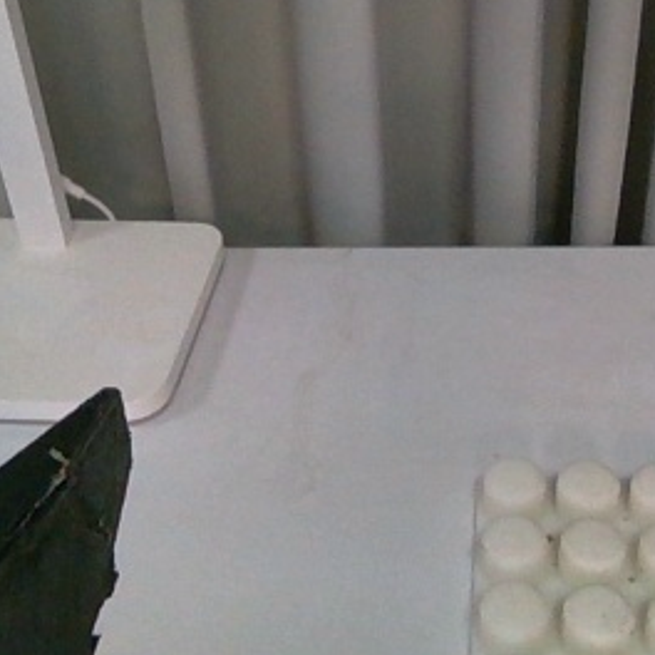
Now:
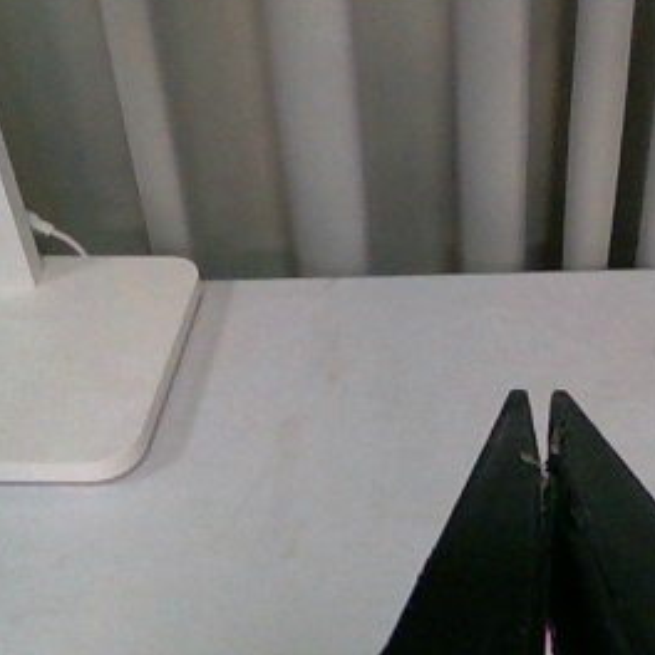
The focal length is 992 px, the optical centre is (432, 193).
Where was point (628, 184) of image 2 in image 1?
[635, 167]
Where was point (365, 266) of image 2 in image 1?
[381, 238]
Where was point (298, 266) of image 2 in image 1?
[316, 236]
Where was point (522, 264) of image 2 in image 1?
[532, 238]
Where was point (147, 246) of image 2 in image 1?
[172, 214]
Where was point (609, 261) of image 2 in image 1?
[615, 238]
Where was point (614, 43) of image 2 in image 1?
[624, 26]
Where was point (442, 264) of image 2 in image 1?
[455, 237]
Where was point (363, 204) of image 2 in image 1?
[380, 180]
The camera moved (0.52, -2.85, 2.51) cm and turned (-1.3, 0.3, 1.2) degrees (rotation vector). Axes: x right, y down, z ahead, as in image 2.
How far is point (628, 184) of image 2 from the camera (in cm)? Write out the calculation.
In image 1: (635, 167)
Lens distortion: small
Without the rotation = (635, 167) rotated by (1.3, -0.3, -1.2) degrees = (629, 140)
Parallax in y = 140 − 184 = -44 px
Pixels from centre = 140 − 193 = -53 px
Depth = (focal length × move down − pixels from centre × move ahead) / parallax = (992 × (-2.85) − (-53) × 2.51) / (-44) = (-2827.2 − (-133.03)) / (-44) = -2694.17 / (-44) = 61.2 cm
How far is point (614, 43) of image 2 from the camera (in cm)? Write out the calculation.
In image 1: (624, 26)
Lens distortion: small
Without the rotation = (624, 26) rotated by (1.3, -0.3, -1.2) degrees = (616, -1)
Parallax in y = -1 − 43 = -44 px
Pixels from centre = -1 − 193 = -194 px
Depth = (focal length × move down − pixels from centre × move ahead) / parallax = (992 × (-2.85) − (-194) × 2.51) / (-44) = (-2827.2 − (-486.94)) / (-44) = -2340.26 / (-44) = 53.2 cm
